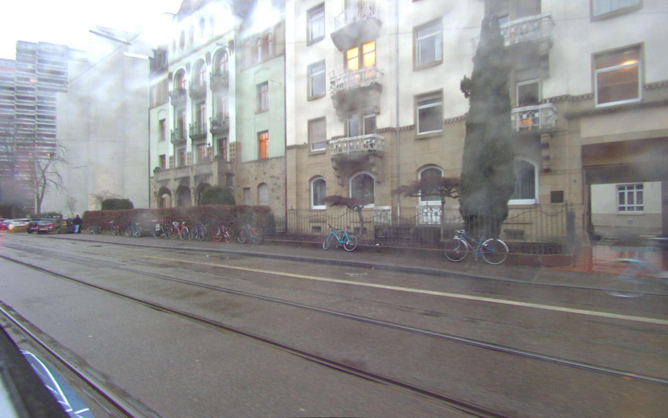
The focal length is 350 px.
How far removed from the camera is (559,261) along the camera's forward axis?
9183 millimetres

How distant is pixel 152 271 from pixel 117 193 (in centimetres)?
4305

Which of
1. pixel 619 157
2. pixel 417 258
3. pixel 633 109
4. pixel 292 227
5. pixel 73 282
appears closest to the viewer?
pixel 73 282

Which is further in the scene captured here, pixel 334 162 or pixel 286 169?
pixel 286 169

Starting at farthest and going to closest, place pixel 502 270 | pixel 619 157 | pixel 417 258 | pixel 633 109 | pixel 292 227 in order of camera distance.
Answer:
pixel 292 227 → pixel 619 157 → pixel 633 109 → pixel 417 258 → pixel 502 270

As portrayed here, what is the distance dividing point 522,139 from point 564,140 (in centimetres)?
144

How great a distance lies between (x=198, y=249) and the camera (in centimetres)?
1512

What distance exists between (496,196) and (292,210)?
14586 millimetres

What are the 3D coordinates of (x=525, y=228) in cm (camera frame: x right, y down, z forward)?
(814, 82, 1436)

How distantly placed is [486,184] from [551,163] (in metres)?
5.36

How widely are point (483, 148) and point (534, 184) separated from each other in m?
5.90

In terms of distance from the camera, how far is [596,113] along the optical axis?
1311 cm

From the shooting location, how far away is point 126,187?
40068 millimetres

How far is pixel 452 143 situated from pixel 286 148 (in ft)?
35.8

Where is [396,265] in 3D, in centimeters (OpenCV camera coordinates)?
(194, 161, 999)

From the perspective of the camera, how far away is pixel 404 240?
13984 mm

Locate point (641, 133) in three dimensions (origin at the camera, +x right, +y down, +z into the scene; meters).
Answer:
(11.08, -2.55, 12.31)

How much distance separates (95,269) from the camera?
10.2 meters

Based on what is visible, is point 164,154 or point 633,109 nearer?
point 633,109

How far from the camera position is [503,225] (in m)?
10.7

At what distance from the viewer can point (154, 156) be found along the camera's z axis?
3533 centimetres

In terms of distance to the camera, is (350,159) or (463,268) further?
(350,159)

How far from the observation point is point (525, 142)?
14.5m
